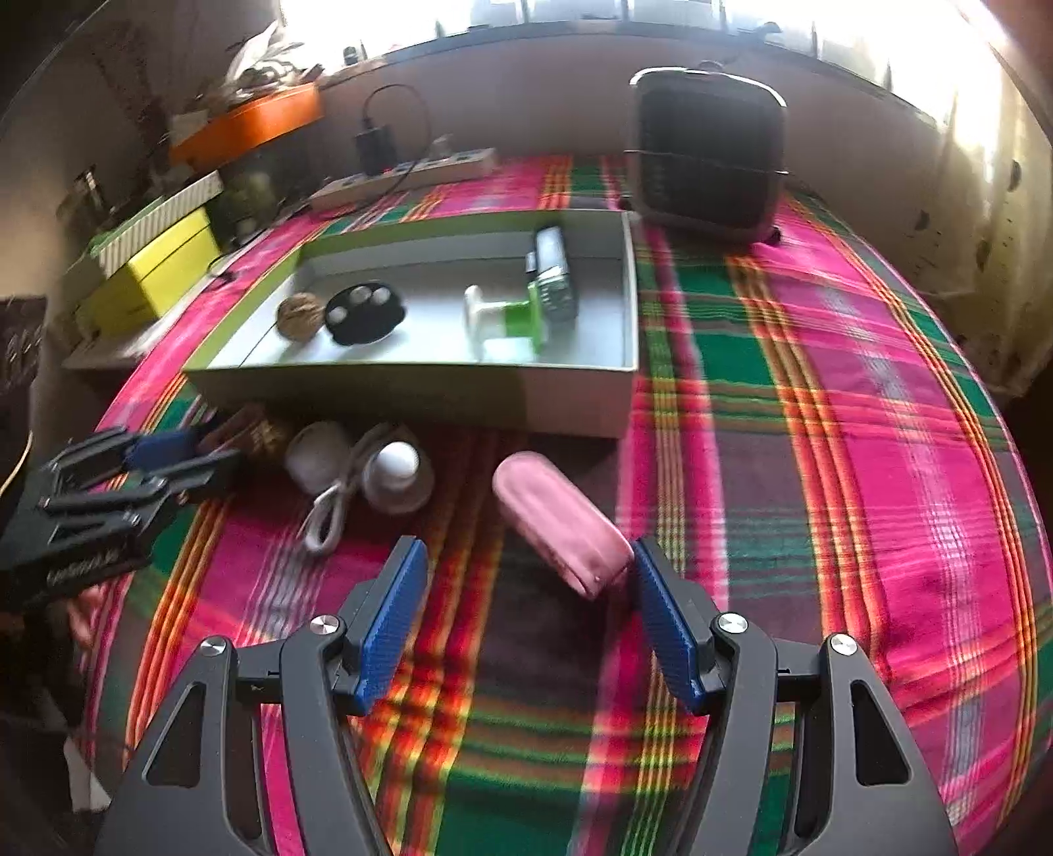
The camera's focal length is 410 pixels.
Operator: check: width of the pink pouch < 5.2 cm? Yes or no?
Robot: yes
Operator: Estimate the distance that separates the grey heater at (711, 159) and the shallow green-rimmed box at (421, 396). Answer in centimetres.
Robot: 24.7
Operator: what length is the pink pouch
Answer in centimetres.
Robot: 5.0
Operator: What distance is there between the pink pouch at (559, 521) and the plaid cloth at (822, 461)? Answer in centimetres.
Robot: 11.6
